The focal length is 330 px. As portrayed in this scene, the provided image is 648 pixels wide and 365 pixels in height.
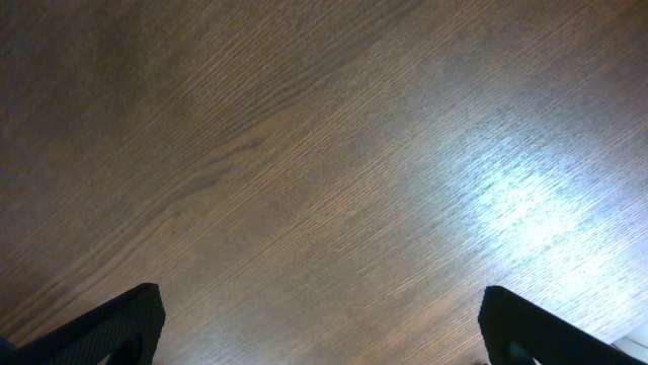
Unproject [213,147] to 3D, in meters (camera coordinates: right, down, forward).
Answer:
(-0.088, -0.027, 0.268)

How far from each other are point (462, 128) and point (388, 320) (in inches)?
7.60

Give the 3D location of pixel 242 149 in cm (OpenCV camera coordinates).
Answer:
(-6.4, -2.6, 26.9)

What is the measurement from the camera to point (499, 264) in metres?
0.303

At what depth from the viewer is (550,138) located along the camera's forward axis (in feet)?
0.889

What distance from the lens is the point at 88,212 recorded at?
282mm

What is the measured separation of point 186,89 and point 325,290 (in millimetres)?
211

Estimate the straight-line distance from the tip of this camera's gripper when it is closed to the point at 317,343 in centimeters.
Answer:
26.2

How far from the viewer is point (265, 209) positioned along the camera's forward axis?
28.4cm

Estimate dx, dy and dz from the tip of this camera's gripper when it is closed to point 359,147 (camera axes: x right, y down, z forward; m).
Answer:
(0.032, -0.062, 0.175)

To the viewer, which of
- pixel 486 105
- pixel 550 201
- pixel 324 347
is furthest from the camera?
pixel 324 347

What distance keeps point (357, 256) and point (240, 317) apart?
12.9 cm

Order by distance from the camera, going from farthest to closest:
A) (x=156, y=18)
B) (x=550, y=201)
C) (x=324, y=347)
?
(x=324, y=347) → (x=550, y=201) → (x=156, y=18)

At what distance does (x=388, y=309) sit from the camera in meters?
0.315

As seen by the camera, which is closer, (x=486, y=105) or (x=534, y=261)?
(x=486, y=105)

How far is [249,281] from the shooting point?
30.3 cm

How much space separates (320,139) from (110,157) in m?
0.173

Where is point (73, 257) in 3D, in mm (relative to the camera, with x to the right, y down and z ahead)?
(-224, 68, 294)

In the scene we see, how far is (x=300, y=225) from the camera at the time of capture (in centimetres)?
28.8

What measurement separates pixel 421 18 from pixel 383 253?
196 millimetres

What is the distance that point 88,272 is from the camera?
11.73 inches

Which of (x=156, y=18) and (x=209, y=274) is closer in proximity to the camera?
(x=156, y=18)

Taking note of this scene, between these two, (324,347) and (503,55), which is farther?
(324,347)

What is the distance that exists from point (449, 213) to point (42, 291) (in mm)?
380

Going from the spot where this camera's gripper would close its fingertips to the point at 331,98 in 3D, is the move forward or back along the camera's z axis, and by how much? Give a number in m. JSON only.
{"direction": "forward", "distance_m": 0.164}

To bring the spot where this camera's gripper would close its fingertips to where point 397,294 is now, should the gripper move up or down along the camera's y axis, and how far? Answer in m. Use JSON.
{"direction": "down", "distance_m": 0.072}

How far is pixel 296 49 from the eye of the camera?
24.8cm
